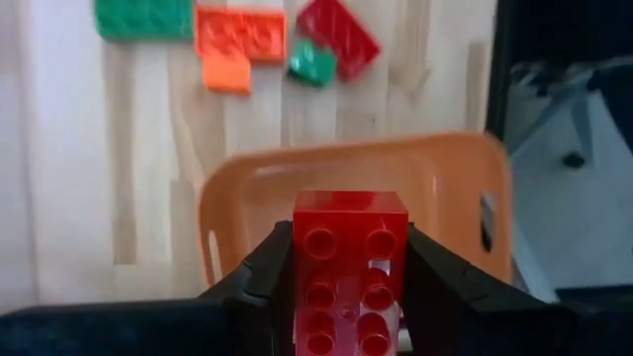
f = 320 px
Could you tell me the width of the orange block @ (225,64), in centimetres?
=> Approx. 3 centimetres
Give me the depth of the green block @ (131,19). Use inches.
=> Approx. 8 inches
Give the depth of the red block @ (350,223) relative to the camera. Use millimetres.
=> Approx. 85 millimetres
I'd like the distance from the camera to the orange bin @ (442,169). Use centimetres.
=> Approx. 27 centimetres
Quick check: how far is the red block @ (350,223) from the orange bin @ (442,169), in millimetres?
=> Approx. 212 millimetres
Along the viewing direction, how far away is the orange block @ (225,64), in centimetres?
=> Approx. 22 centimetres
